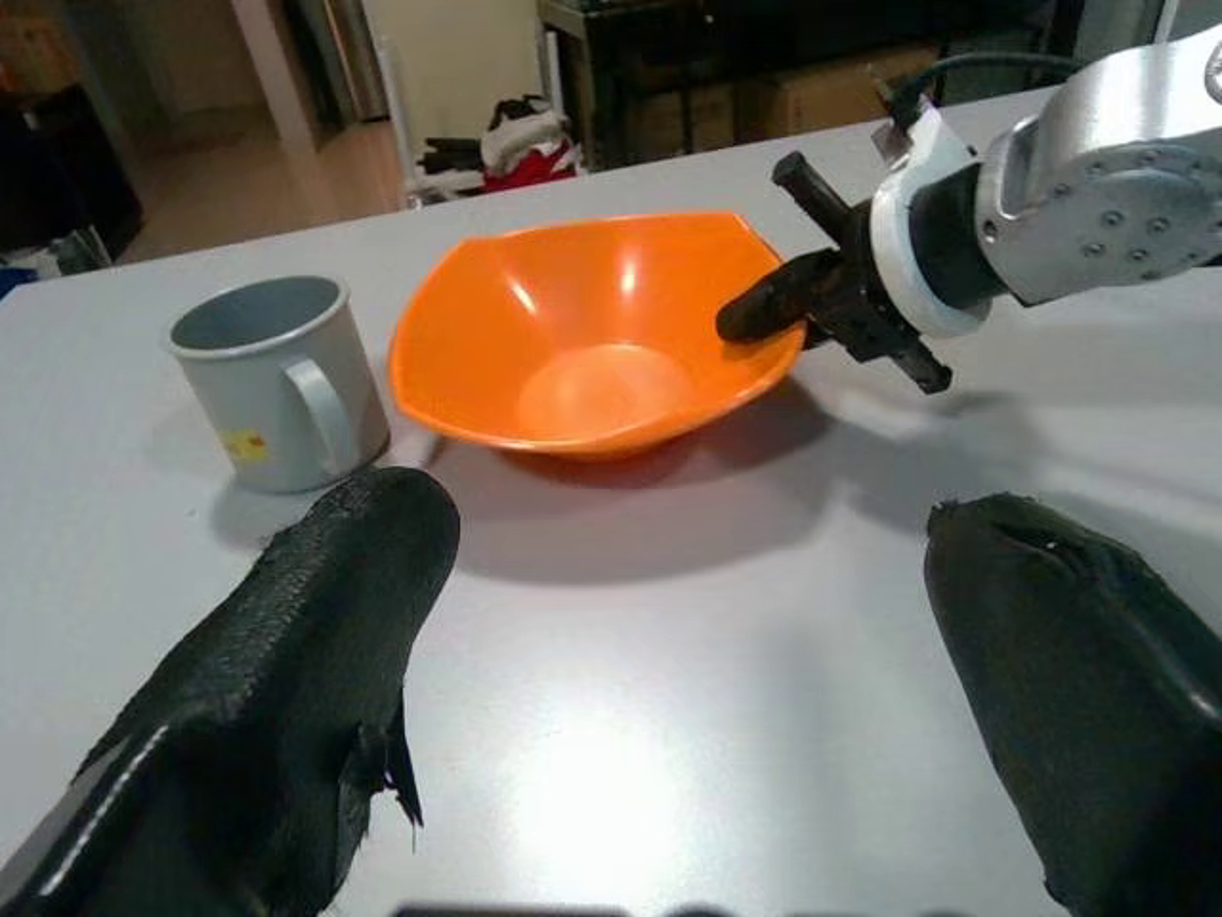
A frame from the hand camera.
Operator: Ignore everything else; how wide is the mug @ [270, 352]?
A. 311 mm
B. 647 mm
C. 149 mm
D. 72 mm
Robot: D
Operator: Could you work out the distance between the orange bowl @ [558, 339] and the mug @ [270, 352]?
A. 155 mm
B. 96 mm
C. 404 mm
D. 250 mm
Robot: A
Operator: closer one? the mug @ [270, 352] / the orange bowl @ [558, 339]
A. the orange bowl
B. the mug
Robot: B
